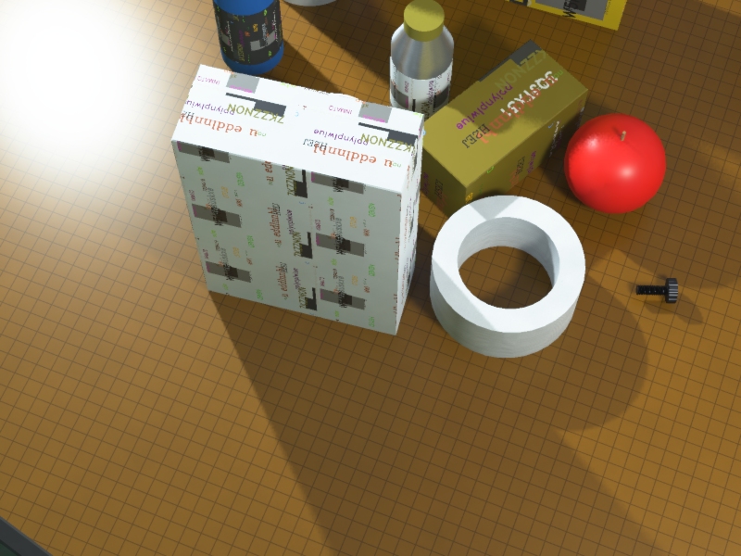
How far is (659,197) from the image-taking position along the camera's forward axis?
111.7cm

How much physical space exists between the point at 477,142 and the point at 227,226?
21.1 centimetres

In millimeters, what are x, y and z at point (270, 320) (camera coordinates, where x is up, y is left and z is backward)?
(-32, 76, -1071)

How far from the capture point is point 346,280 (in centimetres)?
99.9

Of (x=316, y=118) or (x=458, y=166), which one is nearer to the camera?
(x=316, y=118)

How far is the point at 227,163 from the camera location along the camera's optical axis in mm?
890

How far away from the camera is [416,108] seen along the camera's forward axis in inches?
43.89

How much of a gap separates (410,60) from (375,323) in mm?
200

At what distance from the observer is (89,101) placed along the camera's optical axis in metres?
1.156

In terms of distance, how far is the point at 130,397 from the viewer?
1.044 m

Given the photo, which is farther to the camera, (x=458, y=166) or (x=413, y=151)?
(x=458, y=166)

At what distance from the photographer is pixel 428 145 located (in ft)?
3.476

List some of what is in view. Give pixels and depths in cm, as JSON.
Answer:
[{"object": "bottle", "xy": [421, 60], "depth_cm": 106.1}]

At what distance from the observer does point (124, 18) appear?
1192mm

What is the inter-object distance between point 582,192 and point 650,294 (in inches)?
3.68

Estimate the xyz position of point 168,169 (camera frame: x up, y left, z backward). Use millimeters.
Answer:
(87, 162, -1128)

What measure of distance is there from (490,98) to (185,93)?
258mm

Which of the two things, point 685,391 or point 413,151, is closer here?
point 413,151
